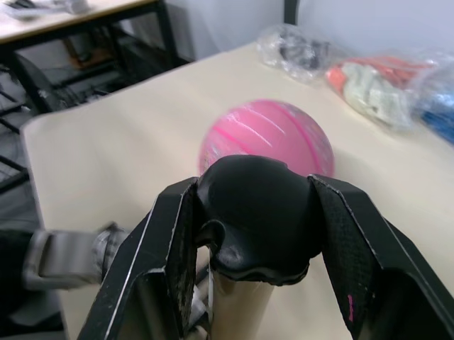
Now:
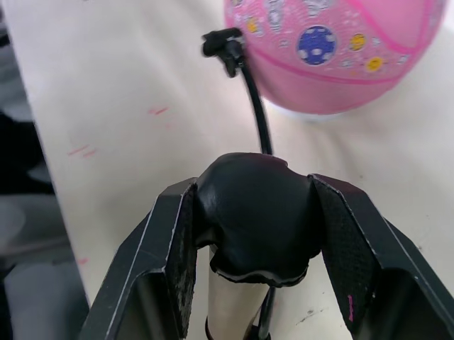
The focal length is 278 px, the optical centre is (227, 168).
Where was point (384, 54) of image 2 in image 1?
hidden
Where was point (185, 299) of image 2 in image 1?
on the gripper
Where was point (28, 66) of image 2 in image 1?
[47, 211]
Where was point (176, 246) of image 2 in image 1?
on the gripper
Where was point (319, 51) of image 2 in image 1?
hidden
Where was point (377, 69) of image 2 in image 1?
hidden
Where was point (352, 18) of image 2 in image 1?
hidden
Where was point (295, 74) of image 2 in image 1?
hidden
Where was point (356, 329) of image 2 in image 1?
on the gripper
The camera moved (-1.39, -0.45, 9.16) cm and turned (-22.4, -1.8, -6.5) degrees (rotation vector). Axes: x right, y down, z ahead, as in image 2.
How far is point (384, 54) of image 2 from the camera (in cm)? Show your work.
In image 1: hidden, so can't triangulate
Estimated depth ≈ 21.3 cm
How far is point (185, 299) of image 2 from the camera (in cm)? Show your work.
In image 1: it moves with the camera, so can't triangulate
Estimated depth ≈ 7.0 cm
